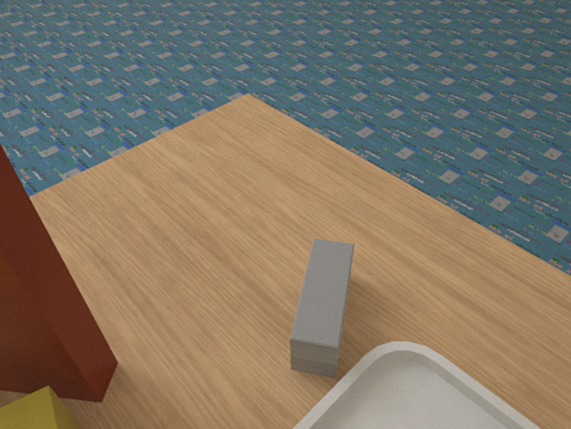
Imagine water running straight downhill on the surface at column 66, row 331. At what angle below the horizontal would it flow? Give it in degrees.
About 90°.
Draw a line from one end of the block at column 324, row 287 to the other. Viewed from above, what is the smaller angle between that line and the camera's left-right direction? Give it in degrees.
About 78°.
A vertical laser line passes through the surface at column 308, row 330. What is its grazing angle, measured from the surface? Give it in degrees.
About 90°.
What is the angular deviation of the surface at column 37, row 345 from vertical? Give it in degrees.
About 0°.
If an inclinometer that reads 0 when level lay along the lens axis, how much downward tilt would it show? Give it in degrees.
About 44°.
